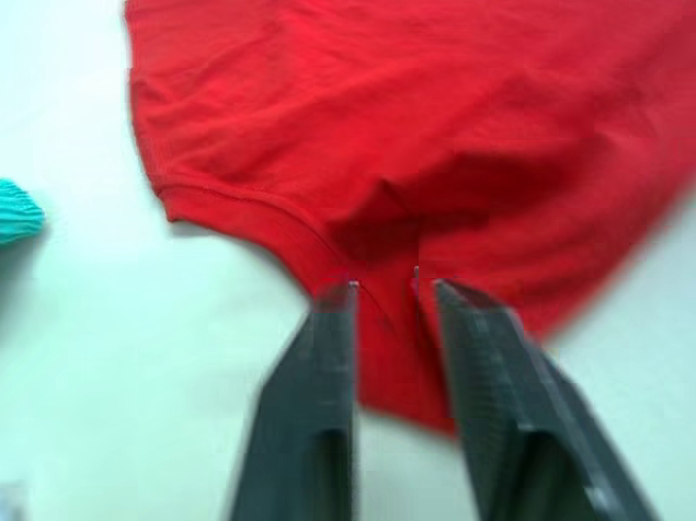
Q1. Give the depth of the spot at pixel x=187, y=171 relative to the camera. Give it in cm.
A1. Close to 20.9 centimetres.

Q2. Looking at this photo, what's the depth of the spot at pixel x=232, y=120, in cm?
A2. It's roughly 21.8 centimetres from the lens.

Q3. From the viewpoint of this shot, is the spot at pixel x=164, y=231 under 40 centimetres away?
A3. yes

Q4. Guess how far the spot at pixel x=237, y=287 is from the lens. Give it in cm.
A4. The spot at pixel x=237, y=287 sits about 17.0 centimetres away.

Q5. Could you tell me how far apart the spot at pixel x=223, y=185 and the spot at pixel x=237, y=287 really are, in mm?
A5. ~57 millimetres

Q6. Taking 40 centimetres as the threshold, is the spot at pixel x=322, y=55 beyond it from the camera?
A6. no

